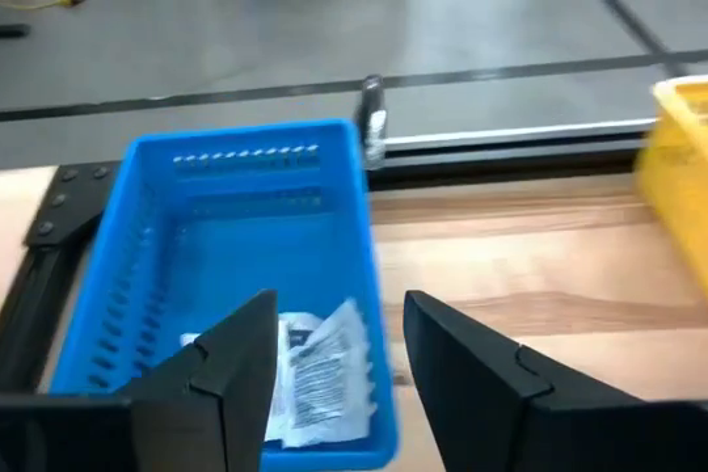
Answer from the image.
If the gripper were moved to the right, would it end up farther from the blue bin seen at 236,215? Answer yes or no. yes
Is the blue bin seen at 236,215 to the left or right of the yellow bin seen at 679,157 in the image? left
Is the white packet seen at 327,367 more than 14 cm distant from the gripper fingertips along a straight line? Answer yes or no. no
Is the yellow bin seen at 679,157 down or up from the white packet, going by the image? up
